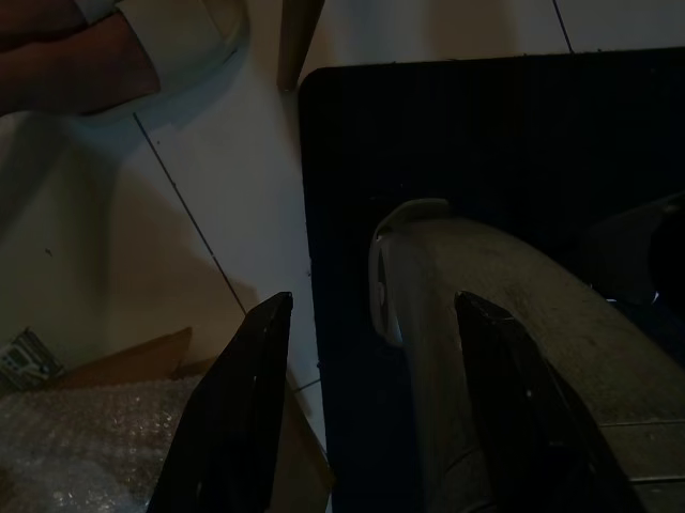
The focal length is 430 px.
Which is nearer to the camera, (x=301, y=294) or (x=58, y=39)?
(x=58, y=39)

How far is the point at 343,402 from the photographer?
63.7cm

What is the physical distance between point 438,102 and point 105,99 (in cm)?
39.6

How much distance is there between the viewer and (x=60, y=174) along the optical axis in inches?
19.72

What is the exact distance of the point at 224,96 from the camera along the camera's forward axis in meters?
0.525

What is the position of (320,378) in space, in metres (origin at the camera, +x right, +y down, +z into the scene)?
(-0.033, 0.175, 0.623)

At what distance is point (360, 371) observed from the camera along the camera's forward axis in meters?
0.628

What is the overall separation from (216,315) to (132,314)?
0.105m

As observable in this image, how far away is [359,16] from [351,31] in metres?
0.021

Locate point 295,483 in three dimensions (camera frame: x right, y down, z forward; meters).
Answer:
(-0.051, 0.243, 0.459)

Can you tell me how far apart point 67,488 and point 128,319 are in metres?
0.289

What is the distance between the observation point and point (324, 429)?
0.646 metres

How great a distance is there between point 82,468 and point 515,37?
65.7 cm

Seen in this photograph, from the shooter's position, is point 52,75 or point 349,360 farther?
point 349,360

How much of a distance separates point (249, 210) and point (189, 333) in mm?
173

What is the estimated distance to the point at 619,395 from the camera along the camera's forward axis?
0.106 metres

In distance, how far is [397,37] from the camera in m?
0.543

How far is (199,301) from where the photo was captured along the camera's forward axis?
0.553m

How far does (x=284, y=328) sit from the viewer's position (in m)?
0.106

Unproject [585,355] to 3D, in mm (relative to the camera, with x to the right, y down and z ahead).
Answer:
(67, 27, 118)

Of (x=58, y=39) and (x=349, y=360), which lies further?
(x=349, y=360)
